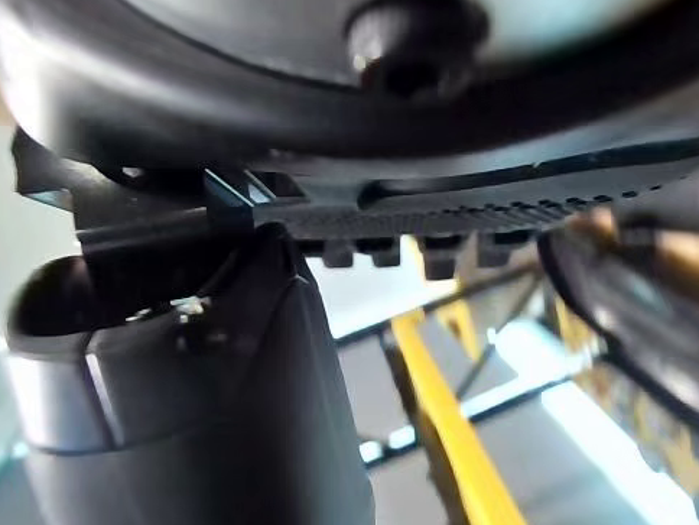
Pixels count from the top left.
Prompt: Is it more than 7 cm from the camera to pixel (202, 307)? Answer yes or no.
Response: no

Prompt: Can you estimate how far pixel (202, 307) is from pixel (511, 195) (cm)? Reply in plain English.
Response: Measured point to point, pixel (511, 195) and pixel (202, 307) are 5.9 cm apart.

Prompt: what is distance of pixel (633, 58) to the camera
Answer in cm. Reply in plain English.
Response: The range from the camera to pixel (633, 58) is 5.0 cm.

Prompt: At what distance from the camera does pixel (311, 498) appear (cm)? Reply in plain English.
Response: From the viewpoint of this photo, pixel (311, 498) is 6.4 cm away.

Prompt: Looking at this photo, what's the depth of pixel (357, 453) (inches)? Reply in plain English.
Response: The range from the camera to pixel (357, 453) is 3.4 in.

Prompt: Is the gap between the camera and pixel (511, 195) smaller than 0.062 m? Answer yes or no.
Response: no

